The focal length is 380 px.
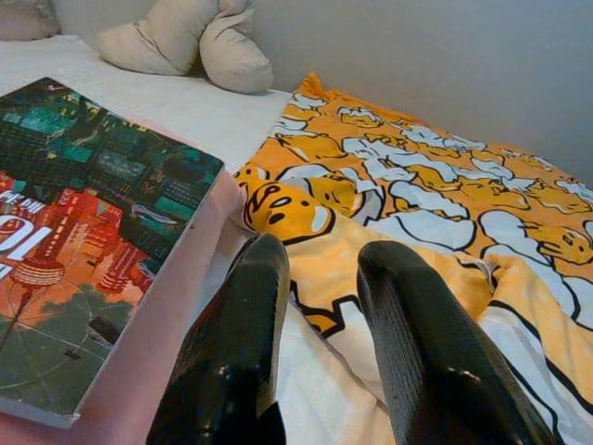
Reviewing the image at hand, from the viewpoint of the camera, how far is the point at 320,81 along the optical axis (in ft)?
3.96

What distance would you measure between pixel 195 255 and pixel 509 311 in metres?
0.24

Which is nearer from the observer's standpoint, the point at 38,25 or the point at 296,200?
the point at 296,200

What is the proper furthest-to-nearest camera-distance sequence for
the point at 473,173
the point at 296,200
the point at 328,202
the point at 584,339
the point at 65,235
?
the point at 473,173 → the point at 328,202 → the point at 296,200 → the point at 584,339 → the point at 65,235

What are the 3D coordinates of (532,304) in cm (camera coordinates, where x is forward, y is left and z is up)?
(29.7, -19.0, -6.9)

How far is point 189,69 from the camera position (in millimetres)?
1084

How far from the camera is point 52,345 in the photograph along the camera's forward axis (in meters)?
0.15

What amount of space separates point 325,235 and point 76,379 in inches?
9.97

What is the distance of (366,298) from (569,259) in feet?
1.83

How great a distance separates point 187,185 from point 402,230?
1.077ft

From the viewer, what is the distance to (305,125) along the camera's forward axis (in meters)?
0.86

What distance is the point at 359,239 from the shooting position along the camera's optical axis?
15.17 inches

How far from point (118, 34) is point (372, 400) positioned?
1.11 m

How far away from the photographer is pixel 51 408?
0.14m

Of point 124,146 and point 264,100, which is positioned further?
point 264,100

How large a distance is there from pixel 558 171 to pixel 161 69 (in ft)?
3.64

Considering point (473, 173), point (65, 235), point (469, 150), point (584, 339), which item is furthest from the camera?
point (469, 150)

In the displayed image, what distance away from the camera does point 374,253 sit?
92 mm

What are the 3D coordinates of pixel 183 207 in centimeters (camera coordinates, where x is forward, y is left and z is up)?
(24.2, 7.1, 0.7)

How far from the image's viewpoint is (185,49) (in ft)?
3.42

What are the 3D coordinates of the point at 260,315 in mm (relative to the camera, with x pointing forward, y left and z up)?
(63, 6, -16)

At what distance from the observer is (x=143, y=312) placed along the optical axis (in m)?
0.20

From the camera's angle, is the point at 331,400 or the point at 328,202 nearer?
the point at 331,400
